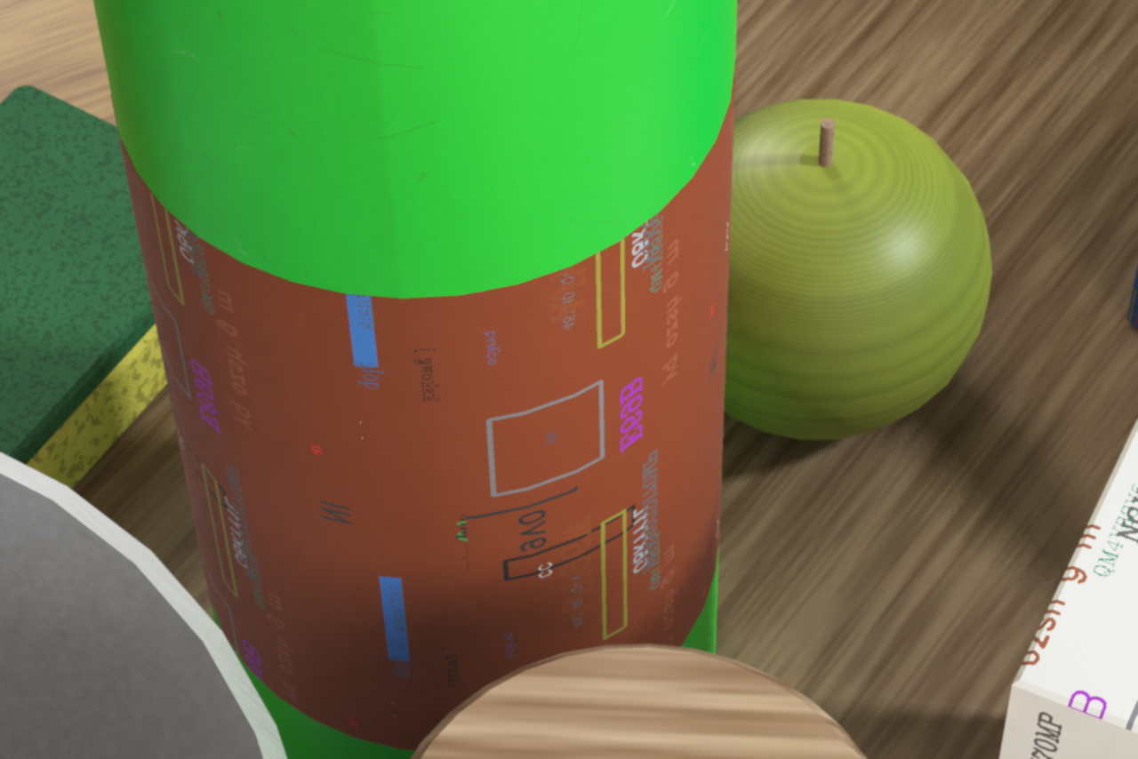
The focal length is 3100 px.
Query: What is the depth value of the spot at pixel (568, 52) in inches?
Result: ~15.0 inches
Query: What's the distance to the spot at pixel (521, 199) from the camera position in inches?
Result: ~15.7 inches
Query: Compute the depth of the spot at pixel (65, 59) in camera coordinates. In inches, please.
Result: ~25.9 inches
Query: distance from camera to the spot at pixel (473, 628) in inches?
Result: ~18.6 inches
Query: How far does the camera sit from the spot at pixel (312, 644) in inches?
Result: ~19.1 inches
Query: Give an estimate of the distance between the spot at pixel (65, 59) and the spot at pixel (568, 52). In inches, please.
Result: ~11.7 inches
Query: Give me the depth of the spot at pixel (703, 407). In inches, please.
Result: ~18.5 inches
